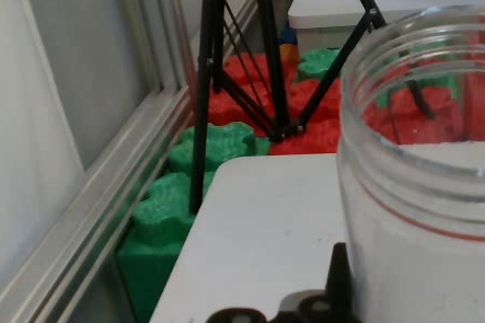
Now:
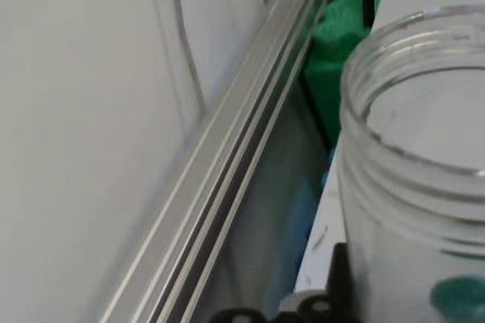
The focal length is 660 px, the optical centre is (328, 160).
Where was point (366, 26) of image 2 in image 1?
[191, 213]
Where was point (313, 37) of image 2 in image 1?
[133, 216]
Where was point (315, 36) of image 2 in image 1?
[135, 215]
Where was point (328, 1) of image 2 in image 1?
[157, 177]
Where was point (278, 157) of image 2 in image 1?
out of view
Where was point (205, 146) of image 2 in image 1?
out of view
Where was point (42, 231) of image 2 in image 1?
out of view
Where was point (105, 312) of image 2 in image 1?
out of view
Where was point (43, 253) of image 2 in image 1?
out of view
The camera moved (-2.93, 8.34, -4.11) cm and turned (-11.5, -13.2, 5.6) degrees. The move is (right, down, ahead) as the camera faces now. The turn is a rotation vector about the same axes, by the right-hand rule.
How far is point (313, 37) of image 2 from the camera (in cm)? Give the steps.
Match in image 1: (133, 216)
Lens distortion: small
Corrected for the turn = (133, 216) rotated by (11.5, 13.2, -5.6) degrees = (290, 94)
Shift in y = 94 − 37 = 57 px
Pixels from centre = 94 − 160 = -66 px
Depth = (focal length × move down − pixels from centre × move ahead) ÷ shift = (660 × 8.34 − (-66) × (-4.11)) ÷ 57 = (5504.4 − 271.26) ÷ 57 = 5233.14 ÷ 57 = 91.8 cm
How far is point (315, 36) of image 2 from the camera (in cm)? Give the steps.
Match in image 1: (135, 215)
Lens distortion: small
Corrected for the turn = (135, 215) rotated by (11.5, 13.2, -5.6) degrees = (292, 93)
Shift in y = 93 − 36 = 57 px
Pixels from centre = 93 − 160 = -67 px
Depth = (focal length × move down − pixels from centre × move ahead) ÷ shift = (660 × 8.34 − (-67) × (-4.11)) ÷ 57 = (5504.4 − 275.37) ÷ 57 = 5229.03 ÷ 57 = 91.7 cm
